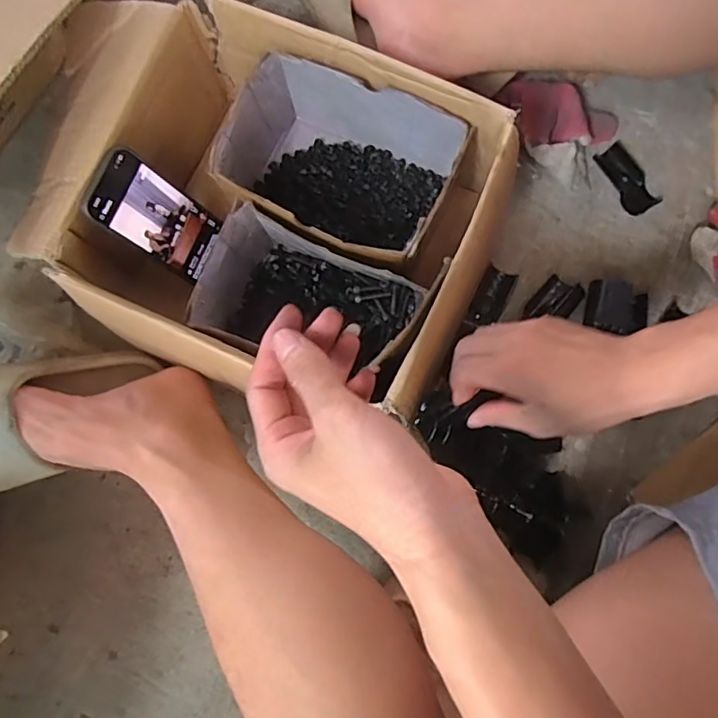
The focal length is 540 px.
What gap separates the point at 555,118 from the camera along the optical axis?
576 millimetres

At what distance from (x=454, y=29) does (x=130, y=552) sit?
58.1cm

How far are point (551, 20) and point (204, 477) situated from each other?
47.0cm

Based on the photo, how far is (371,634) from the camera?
13.26 inches

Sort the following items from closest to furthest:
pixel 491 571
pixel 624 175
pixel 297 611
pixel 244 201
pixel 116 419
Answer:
pixel 491 571
pixel 297 611
pixel 116 419
pixel 244 201
pixel 624 175

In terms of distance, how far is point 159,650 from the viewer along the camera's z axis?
50.9 centimetres

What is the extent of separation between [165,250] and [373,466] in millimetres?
373

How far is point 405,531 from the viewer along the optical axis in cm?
23.1

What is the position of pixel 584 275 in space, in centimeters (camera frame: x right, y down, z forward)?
(23.7, -8.8, 56.6)

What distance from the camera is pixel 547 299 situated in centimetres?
55.4

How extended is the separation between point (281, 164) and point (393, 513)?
46.0cm

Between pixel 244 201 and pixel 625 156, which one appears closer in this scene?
pixel 244 201

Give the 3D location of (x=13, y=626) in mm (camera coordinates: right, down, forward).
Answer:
(-330, 255, 514)

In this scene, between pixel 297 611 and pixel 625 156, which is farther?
pixel 625 156

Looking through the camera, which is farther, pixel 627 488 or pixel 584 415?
pixel 627 488

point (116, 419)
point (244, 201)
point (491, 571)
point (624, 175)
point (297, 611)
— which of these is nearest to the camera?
point (491, 571)

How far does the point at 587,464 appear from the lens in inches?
20.74

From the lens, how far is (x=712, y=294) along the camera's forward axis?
0.557 meters

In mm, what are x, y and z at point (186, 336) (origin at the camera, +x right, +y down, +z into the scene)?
(-138, -18, 431)

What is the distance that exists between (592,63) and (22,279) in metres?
0.604

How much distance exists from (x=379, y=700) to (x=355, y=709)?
1.4 centimetres

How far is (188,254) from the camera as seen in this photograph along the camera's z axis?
54.0 cm

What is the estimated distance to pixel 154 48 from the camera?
481 mm
